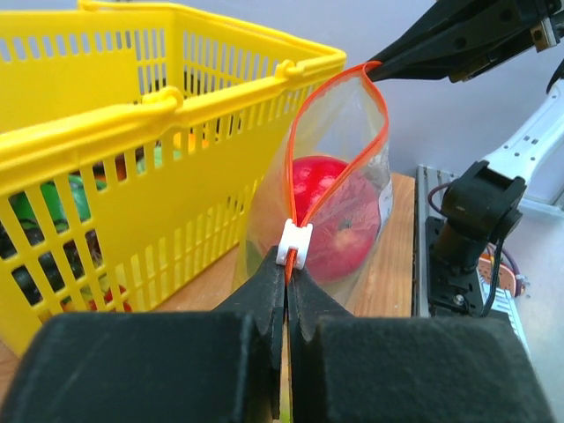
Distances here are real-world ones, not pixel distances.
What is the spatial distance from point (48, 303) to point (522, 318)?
52.3cm

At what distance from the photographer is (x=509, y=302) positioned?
0.467 meters

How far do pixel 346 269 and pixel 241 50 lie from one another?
0.424 metres

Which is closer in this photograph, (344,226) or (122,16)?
(344,226)

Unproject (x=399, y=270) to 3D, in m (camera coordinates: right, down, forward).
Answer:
(0.159, 0.080, 0.486)

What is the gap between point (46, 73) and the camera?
16.55 inches

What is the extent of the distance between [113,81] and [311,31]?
15.76 inches

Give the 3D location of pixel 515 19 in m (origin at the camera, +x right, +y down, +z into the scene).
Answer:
(0.144, -0.123, 0.214)

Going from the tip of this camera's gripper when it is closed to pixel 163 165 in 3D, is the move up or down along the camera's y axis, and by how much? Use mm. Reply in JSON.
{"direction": "up", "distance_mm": 56}

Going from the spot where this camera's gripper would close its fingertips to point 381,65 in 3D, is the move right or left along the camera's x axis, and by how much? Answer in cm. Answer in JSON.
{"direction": "right", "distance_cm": 7.7}

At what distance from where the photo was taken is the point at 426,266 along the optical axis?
49.4 cm

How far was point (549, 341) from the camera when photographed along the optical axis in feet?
1.389

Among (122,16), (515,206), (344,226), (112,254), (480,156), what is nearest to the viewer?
(344,226)

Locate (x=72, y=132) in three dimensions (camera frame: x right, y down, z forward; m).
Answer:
(-0.110, -0.042, 0.175)

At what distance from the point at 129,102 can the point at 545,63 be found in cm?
71.2

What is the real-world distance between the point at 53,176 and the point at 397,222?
20.06 inches

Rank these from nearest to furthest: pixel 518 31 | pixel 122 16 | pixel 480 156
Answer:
pixel 518 31 < pixel 122 16 < pixel 480 156

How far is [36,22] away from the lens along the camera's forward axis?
394 millimetres

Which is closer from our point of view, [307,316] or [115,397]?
[115,397]

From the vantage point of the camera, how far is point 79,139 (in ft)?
0.589

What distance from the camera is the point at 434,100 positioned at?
0.691m

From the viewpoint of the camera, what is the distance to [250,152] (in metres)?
0.359

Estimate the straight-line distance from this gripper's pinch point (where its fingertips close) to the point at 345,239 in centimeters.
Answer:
5.1

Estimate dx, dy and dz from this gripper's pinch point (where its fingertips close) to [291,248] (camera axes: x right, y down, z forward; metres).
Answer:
(0.002, -0.007, -0.030)

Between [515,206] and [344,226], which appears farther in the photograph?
[515,206]

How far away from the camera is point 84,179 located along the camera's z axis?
20.5 centimetres

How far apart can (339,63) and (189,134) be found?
0.757 ft
